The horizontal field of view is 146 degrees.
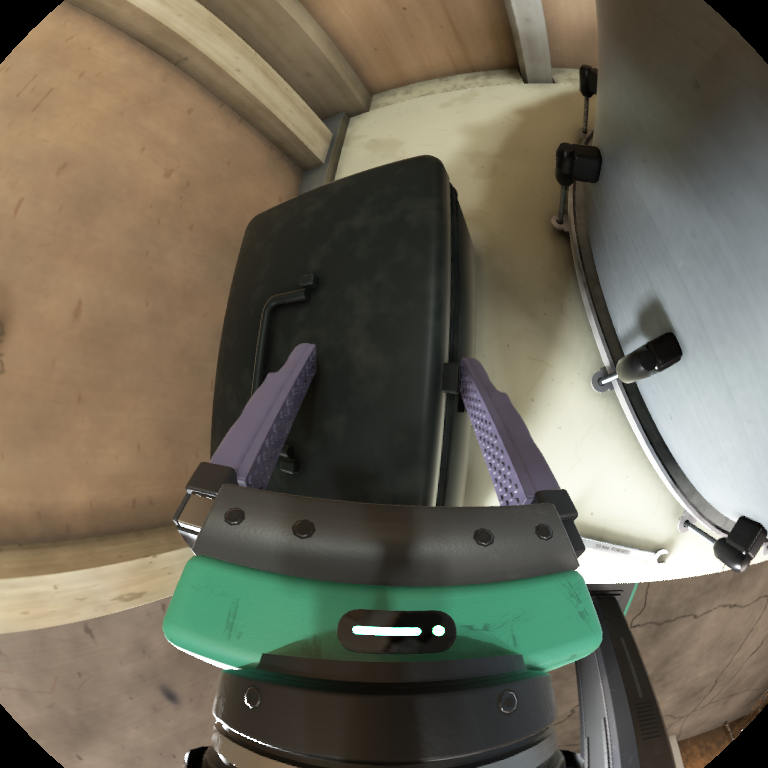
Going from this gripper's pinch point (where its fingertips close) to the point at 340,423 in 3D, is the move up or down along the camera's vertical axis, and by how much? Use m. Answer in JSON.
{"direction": "down", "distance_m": 0.034}

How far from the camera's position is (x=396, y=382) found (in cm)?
15.8

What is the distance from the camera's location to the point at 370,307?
171mm

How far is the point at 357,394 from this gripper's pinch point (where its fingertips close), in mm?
24

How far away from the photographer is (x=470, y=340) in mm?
243

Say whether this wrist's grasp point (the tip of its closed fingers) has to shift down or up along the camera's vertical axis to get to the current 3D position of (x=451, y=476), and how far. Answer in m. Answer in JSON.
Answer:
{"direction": "down", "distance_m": 0.075}

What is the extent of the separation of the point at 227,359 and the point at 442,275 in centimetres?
18.5

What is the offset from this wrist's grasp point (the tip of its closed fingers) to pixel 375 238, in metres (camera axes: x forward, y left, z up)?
(0.007, 0.008, 0.081)

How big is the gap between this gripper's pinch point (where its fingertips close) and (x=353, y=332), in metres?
0.03

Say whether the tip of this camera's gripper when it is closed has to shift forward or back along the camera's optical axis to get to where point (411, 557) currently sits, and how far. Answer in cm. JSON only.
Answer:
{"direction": "back", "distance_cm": 11.7}

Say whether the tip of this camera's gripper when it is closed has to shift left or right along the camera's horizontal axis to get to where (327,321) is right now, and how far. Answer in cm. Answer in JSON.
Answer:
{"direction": "left", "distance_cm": 3.8}

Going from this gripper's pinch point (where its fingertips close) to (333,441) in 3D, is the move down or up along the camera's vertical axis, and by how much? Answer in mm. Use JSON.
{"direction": "down", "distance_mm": 45}

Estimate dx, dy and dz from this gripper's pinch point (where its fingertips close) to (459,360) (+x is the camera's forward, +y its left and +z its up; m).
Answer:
(0.031, -0.049, 0.005)

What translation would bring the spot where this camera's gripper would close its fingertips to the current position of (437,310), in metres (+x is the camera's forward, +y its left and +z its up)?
(-0.014, -0.026, 0.027)

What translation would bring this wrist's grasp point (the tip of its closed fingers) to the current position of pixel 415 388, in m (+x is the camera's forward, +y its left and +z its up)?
(-0.015, -0.014, -0.014)

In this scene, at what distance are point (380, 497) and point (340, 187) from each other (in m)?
0.22

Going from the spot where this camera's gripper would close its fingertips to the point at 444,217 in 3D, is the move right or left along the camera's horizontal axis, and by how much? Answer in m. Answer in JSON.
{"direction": "right", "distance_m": 0.035}

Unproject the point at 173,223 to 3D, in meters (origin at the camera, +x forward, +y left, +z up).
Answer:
(0.229, 0.220, 0.168)

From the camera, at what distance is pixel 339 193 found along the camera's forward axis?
0.644 feet

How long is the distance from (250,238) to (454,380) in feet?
0.75
